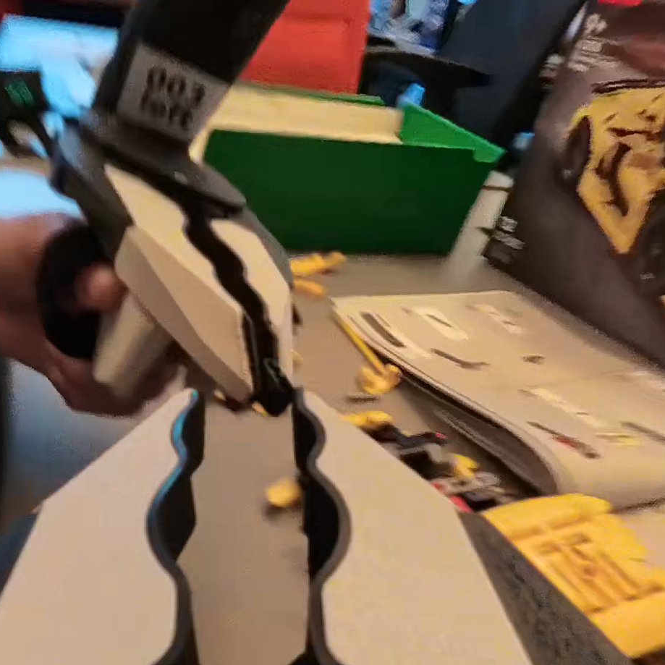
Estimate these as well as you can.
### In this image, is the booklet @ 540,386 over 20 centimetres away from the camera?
Yes.

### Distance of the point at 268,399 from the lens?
16.1 centimetres.

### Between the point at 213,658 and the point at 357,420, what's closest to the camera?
The point at 213,658.

